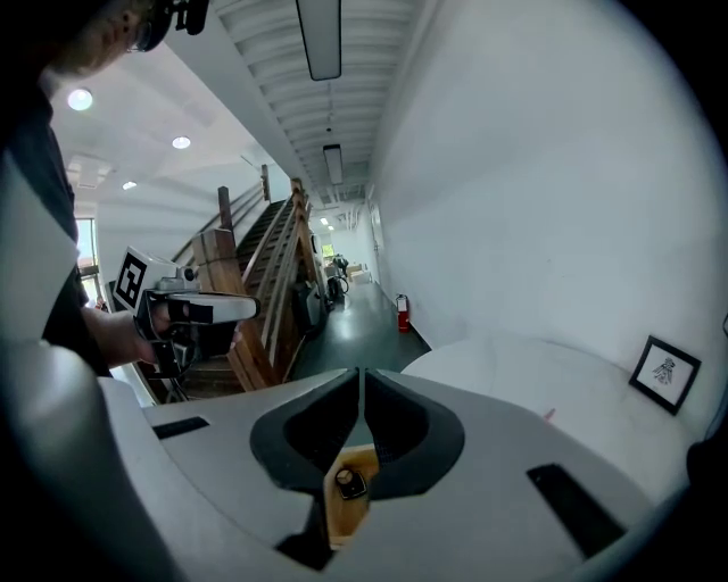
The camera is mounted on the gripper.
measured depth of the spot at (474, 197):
650 millimetres
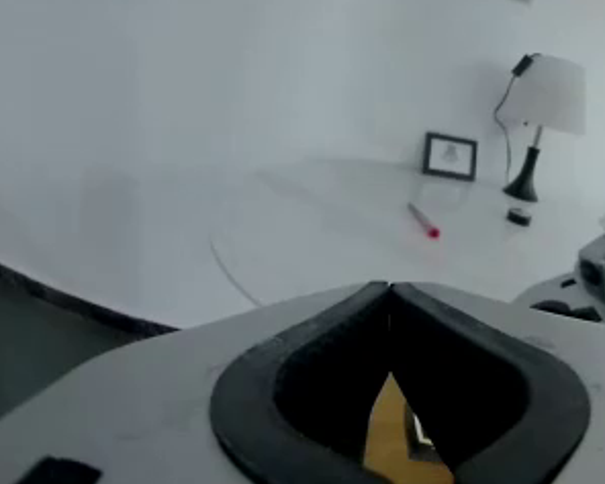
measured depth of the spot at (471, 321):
85 millimetres
